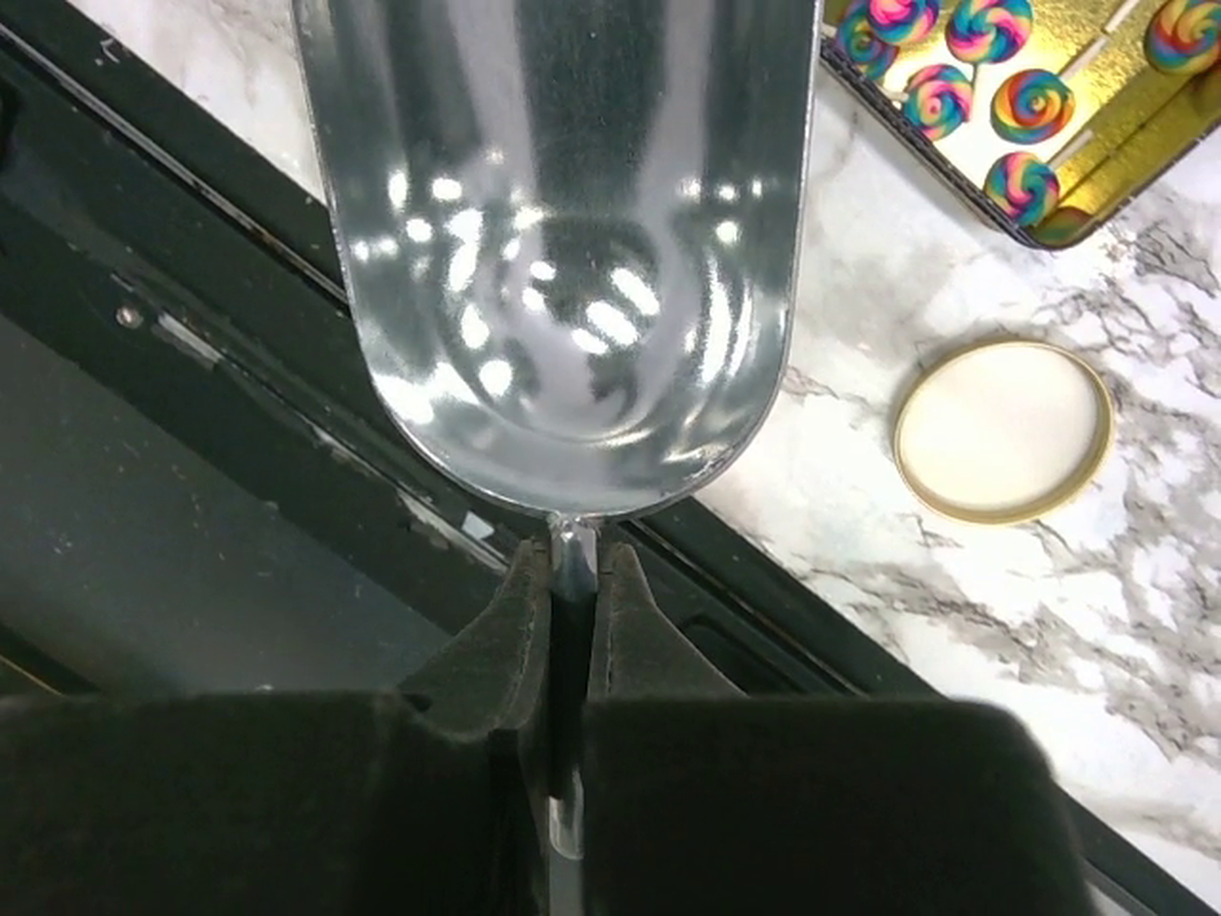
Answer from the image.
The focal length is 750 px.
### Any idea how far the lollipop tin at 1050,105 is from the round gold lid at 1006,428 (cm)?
Roughly 12.8 centimeters

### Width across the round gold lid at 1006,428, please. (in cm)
Roughly 8.8 centimeters

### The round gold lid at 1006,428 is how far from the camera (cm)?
Roughly 32.3 centimeters

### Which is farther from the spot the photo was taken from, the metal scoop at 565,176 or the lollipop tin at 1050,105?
The lollipop tin

